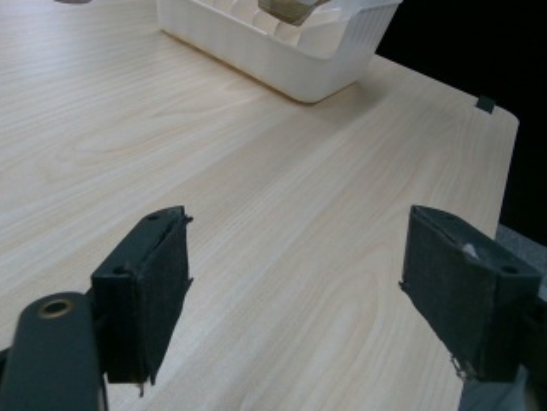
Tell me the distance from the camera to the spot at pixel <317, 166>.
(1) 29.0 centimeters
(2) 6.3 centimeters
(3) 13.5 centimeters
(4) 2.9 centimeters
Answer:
(1)
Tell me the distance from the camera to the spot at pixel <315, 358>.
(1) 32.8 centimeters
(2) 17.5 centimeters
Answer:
(2)
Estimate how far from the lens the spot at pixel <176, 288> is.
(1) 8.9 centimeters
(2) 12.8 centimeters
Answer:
(1)
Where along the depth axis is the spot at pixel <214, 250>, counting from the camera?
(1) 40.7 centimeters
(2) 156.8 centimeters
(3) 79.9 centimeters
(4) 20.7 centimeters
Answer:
(4)
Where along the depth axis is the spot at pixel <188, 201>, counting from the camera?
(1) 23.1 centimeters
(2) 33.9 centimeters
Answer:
(1)
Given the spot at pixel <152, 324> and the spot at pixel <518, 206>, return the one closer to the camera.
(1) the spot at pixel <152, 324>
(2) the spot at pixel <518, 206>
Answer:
(1)
